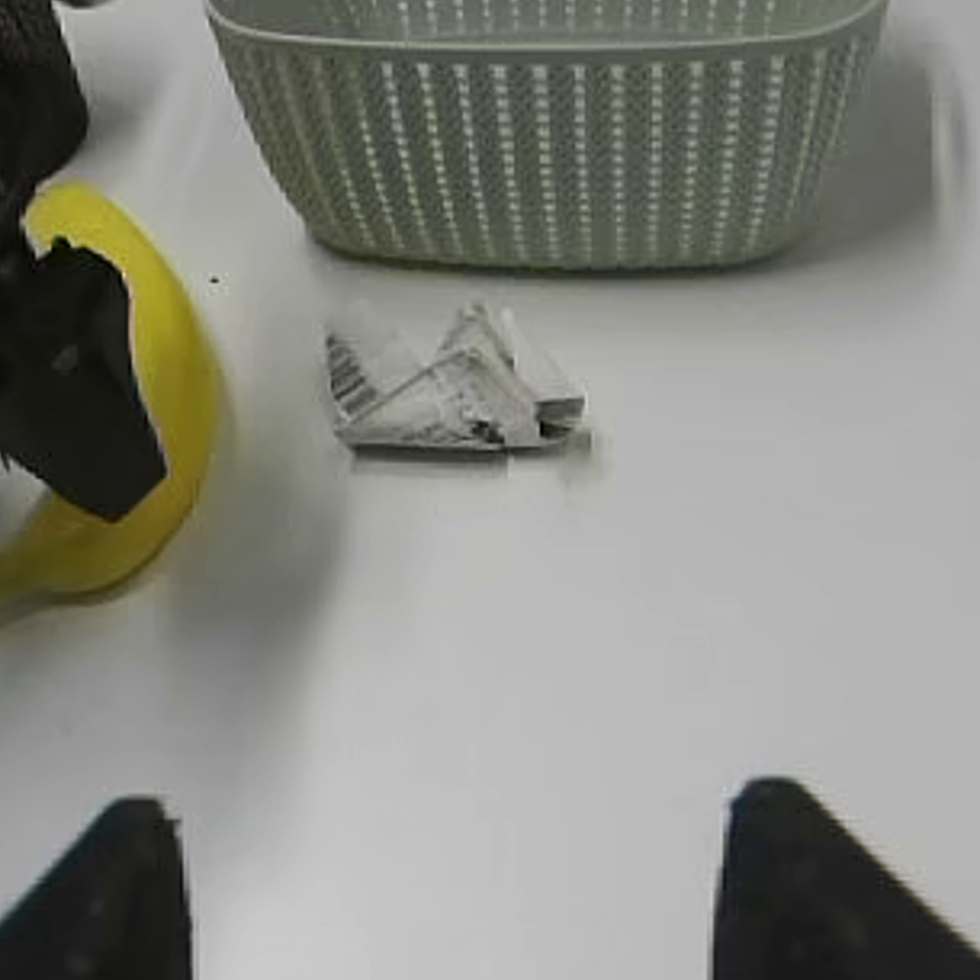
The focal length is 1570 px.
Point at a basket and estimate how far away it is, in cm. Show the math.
Position in the image: (502, 62)
Endpoints: (226, 65), (865, 65)
Apparent size = 865 - 226 = 639 px
Physical size: about 18.6 cm
Depth = focal length * physical size / apparent size = 1570 * 18.6 / 639 = 45.7 cm
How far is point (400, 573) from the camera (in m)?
0.440
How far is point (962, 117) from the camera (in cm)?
54.5
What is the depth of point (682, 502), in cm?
44.7
